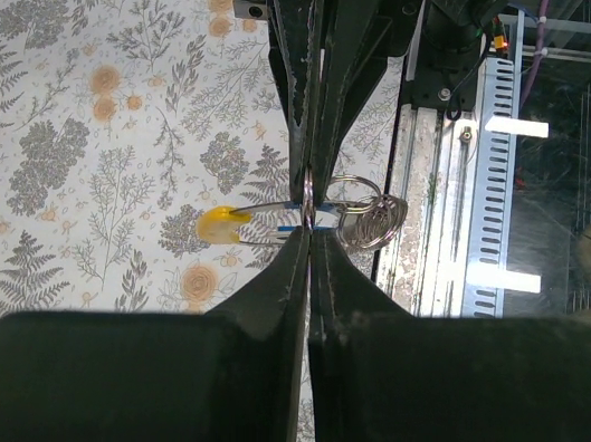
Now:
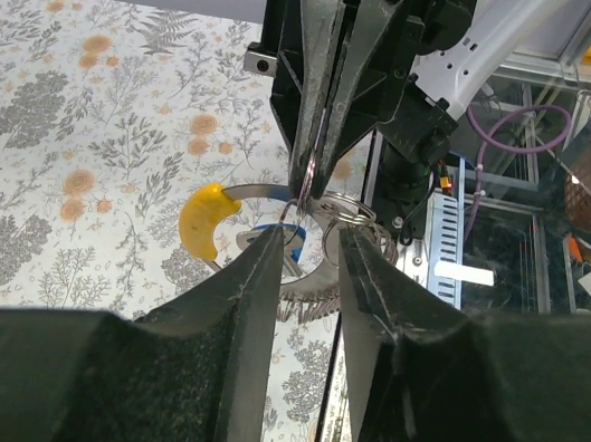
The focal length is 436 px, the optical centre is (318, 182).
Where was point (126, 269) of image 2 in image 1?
[167, 165]
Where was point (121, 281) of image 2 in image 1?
[164, 178]
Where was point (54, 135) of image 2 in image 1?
[69, 30]
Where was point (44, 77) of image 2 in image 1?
out of view
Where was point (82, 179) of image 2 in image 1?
[107, 75]
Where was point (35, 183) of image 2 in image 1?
[63, 85]
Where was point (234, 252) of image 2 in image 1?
[271, 140]
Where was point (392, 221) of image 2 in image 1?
[438, 93]
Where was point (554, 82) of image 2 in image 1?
out of view
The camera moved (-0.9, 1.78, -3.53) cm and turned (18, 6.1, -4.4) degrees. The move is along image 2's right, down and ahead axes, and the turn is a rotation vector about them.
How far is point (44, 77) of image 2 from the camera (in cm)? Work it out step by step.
In image 1: out of view, so can't triangulate
Estimated depth: about 67.2 cm
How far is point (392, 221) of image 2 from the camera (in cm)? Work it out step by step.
In image 1: (438, 93)
Lens distortion: small
With the camera's turn undone = (438, 93) rotated by (-18, -6.1, 4.4) degrees = (389, 239)
Shift in y = 239 - 221 = 18 px
Pixels from centre = 239 - 182 = 57 px
Depth = (focal length * move down - pixels from centre * move ahead) / shift = (436 * 1.78 - 57 * (-3.53)) / 18 = (776.08 - (-201.21)) / 18 = 977.29 / 18 = 54.3 cm
